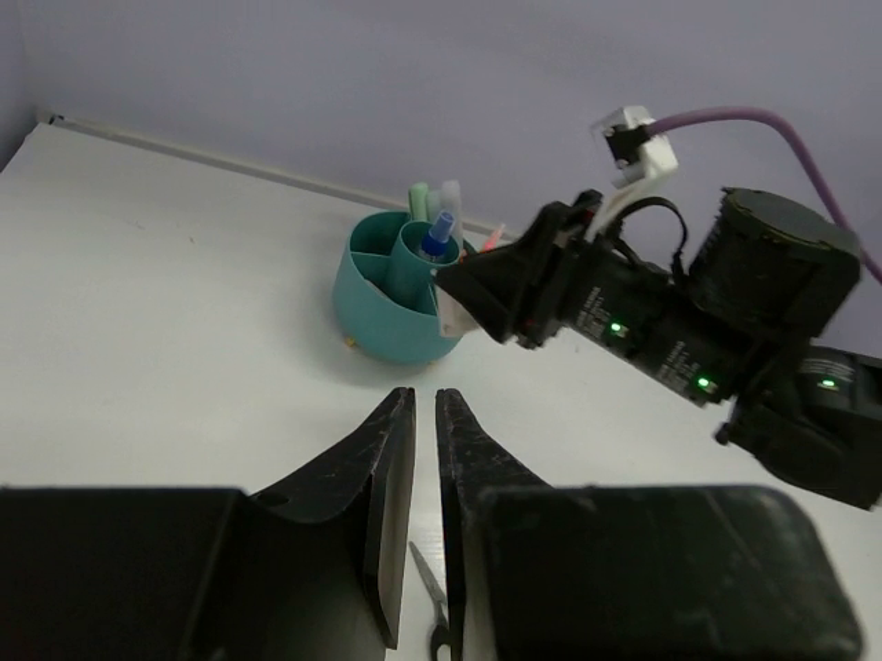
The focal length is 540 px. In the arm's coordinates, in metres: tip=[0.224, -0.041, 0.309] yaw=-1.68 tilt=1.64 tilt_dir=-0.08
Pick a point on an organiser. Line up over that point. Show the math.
Organiser: at (387, 310)
Spot straight below the gripper: (275, 654)
Gap right in the image ≈ 0.034 m
Gap up in the image ≈ 0.259 m
Image right, in the arm's axes = (cos(yaw), sin(yaw)) = (cos(-1.68), sin(-1.68)) = (-0.109, -0.994)
Image up, in the arm's axes = (-sin(yaw), cos(yaw)) = (0.994, -0.109)
Move = gap right × image right + gap up × image up = 0.034 × (-0.109, -0.994) + 0.259 × (0.994, -0.109) = (0.254, -0.062) m
Target = tip + move = (0.224, -0.041) + (0.254, -0.062) = (0.478, -0.103) m
Length of the move = √(0.254² + (-0.062)²) = 0.261 m
Lined up to begin with (within 0.02 m)? 0.261 ≥ 0.02, so no
